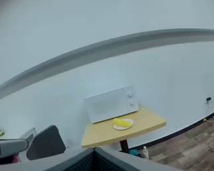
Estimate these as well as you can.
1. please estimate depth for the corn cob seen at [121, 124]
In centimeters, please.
About 69.8 centimeters.
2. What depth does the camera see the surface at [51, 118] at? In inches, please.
Approximately 46.0 inches.
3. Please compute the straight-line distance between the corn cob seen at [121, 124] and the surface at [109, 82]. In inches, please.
Best guess: 23.2 inches.
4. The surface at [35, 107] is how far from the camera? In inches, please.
I'd say 45.4 inches.
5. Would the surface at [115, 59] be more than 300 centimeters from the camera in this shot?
No.
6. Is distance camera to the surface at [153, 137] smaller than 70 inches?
Yes.
